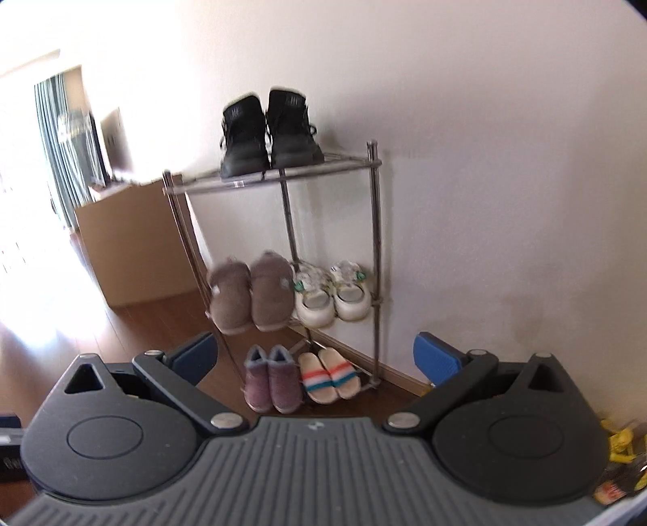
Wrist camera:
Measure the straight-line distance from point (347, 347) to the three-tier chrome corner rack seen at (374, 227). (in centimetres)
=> about 59.8 cm
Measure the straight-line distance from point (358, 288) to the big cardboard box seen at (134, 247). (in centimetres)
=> about 140.3 cm
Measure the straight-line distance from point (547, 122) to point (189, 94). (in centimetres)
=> about 131.8 cm
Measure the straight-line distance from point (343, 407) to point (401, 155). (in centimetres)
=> about 84.8 cm
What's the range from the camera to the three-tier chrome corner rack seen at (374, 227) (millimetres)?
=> about 753 mm
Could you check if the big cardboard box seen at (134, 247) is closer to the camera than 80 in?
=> yep
